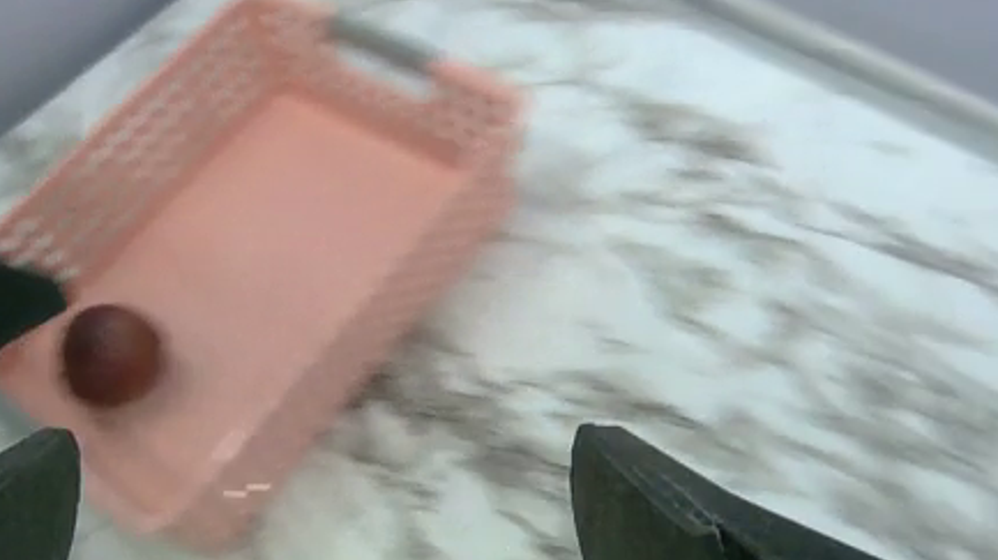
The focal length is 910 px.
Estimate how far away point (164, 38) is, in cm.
67.9
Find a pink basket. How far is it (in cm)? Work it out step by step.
Position in the image: (282, 203)
Edge pixels: (97, 127), (382, 361)
Span in pixels = sqrt((382 - 97)^2 + (361 - 127)^2) = 369 px
Physical span: about 21.5 cm
Depth = focal length * physical span / span in pixels = 910 * 21.5 / 369 = 53.0 cm
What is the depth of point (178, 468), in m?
0.494
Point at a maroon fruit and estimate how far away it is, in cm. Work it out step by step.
Position in the image: (114, 346)
Edge pixels: (63, 356), (162, 356)
Span in pixels = 162 - 63 = 99 px
Physical span: about 5.6 cm
Depth = focal length * physical span / span in pixels = 910 * 5.6 / 99 = 51.5 cm
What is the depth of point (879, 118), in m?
0.524
